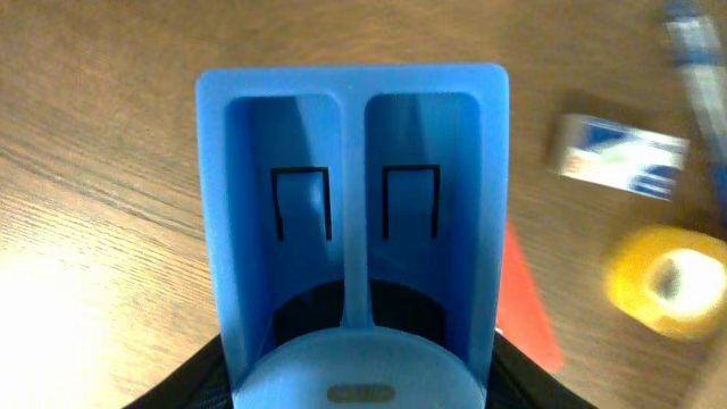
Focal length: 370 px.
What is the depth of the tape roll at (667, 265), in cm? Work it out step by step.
Actual size ≈ 6.0 cm
Edge pixels: (666, 226), (666, 335)
Size in pixels = 335 - 226 = 109 px
Distance = focal length · actual size / size in pixels = 370 · 6.0 / 109 = 20.4 cm
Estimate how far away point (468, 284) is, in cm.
6.6
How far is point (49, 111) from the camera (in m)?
0.177
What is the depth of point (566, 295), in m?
0.210
